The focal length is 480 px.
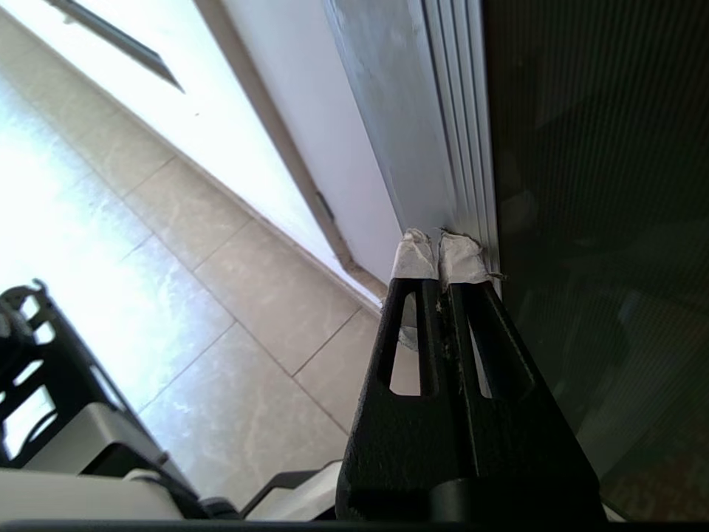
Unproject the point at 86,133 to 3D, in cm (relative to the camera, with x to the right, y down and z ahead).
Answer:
(-117.8, -58.4, 218.6)

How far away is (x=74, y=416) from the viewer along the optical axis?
0.469 m

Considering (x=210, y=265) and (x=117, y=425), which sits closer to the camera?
(x=117, y=425)

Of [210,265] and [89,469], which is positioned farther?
[210,265]

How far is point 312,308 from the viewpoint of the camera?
1482mm

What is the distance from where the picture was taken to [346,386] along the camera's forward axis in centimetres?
132.9

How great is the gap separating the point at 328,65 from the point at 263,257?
3.595ft

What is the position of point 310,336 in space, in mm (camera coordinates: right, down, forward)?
(-128, 212, 1440)

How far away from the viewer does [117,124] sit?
7.062 feet

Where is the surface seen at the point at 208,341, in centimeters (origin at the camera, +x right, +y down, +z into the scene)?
(-45.3, 23.8, 152.7)

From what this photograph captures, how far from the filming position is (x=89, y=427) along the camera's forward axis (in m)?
0.453

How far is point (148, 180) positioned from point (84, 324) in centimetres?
60.1

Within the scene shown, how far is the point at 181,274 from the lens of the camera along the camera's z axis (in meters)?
1.680

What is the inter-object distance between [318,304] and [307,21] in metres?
1.020

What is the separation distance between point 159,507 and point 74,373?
0.195 m

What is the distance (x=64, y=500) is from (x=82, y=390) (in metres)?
0.189

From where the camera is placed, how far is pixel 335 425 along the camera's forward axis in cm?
127.3

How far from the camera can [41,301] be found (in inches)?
22.83

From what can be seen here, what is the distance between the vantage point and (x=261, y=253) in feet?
5.325

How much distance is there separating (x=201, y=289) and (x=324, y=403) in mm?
609

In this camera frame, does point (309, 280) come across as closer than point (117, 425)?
No
